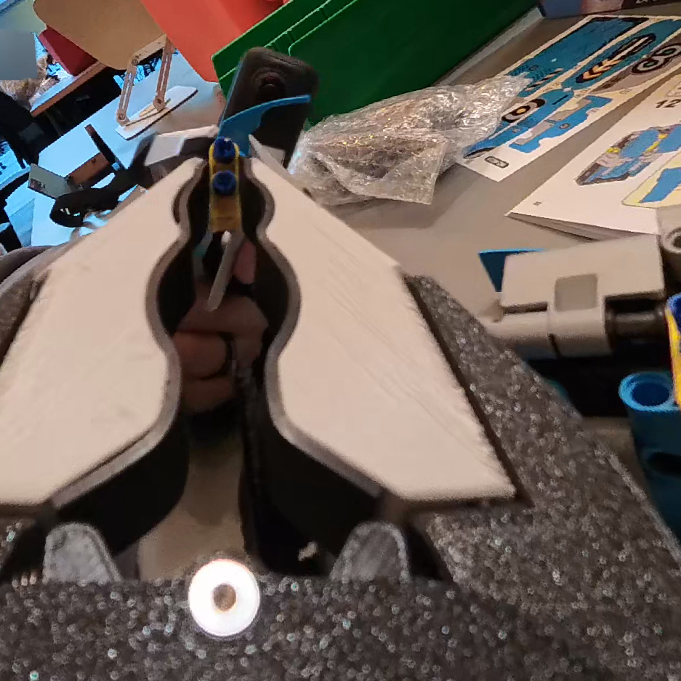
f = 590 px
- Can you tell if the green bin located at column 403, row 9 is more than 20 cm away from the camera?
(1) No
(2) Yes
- (2) Yes
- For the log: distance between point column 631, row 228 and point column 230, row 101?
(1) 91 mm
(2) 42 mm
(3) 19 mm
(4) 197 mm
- (4) 197 mm
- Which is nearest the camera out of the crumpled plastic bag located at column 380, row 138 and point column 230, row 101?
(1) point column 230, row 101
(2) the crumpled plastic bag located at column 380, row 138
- (1) point column 230, row 101
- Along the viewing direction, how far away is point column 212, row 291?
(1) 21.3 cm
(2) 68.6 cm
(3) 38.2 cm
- (1) 21.3 cm
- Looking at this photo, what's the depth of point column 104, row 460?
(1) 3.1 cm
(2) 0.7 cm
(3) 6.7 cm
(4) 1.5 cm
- (3) 6.7 cm
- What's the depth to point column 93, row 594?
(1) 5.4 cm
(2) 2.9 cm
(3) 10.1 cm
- (1) 5.4 cm
